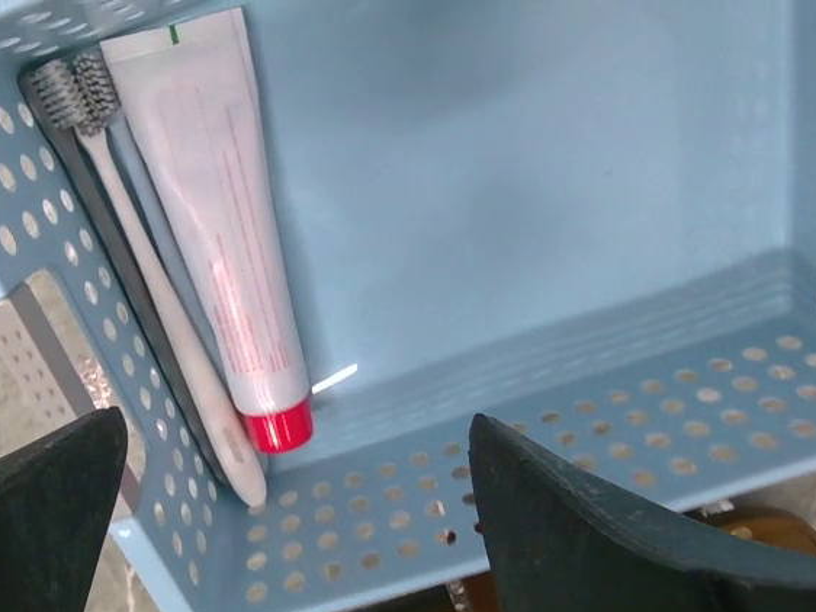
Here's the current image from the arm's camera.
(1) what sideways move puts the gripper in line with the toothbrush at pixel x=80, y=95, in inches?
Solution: Left by 2.9 in
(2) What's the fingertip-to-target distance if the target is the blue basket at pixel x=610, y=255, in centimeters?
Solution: 17.9 cm
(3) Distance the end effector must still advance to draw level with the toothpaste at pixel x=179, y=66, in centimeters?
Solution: 12.7 cm
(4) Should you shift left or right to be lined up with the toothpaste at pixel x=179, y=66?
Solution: Left
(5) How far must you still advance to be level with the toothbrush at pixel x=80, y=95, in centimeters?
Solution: 11.4 cm
